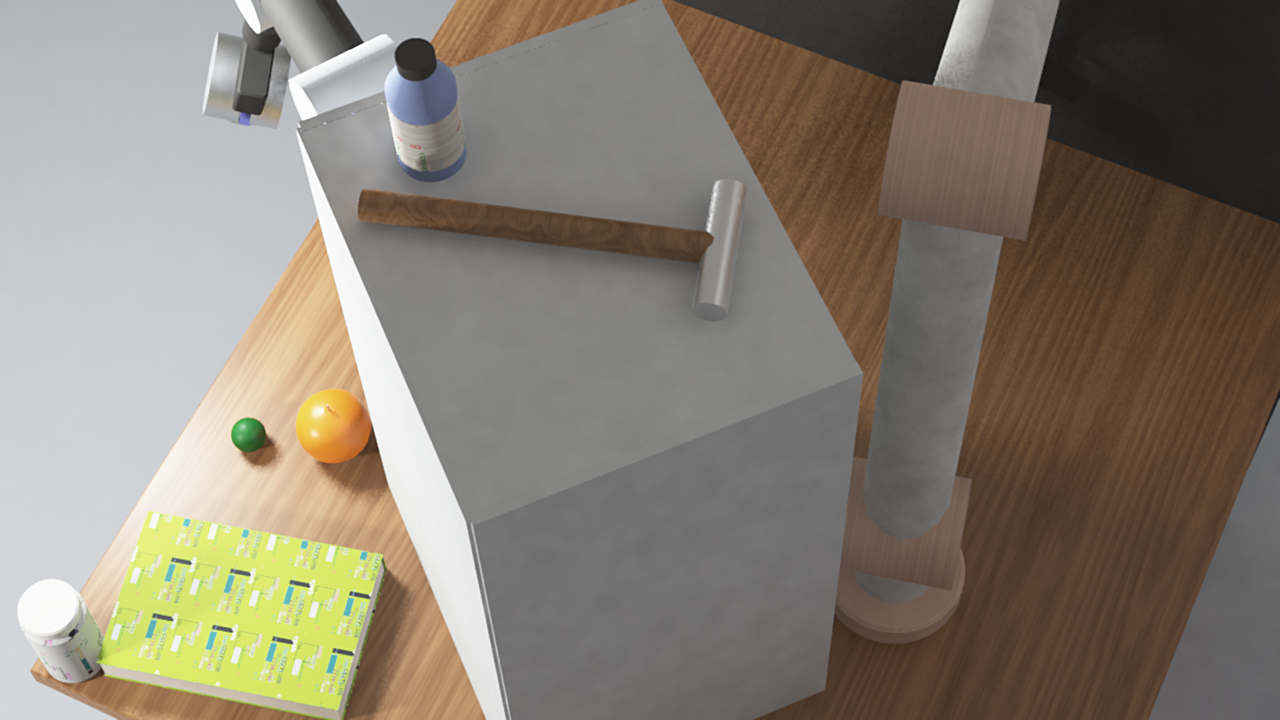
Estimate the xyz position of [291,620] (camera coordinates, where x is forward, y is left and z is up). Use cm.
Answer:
(233.7, 33.9, -25.3)

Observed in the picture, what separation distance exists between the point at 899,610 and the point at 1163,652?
261 mm

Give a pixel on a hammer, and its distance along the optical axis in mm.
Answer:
(588, 233), 1806 mm

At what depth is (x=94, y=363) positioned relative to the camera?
130.73 inches

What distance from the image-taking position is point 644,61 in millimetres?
1911

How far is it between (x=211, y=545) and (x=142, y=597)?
8.4cm

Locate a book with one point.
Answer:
[243, 616]

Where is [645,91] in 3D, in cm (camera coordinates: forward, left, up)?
(189.7, -0.4, 21.2)

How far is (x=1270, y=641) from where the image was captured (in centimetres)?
308.1

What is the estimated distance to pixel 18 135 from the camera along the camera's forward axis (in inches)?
138.17

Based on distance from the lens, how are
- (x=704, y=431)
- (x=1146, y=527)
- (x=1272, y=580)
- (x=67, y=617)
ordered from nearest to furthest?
(x=704, y=431) < (x=67, y=617) < (x=1146, y=527) < (x=1272, y=580)

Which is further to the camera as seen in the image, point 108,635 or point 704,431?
point 108,635

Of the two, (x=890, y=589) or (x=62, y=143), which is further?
(x=62, y=143)

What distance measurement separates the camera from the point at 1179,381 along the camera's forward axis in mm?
2481

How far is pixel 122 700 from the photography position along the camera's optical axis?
7.669ft

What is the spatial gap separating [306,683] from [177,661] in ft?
0.42

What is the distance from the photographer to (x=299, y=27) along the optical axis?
6.896 ft

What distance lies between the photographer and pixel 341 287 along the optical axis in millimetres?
2050

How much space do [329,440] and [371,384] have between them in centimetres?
28.3
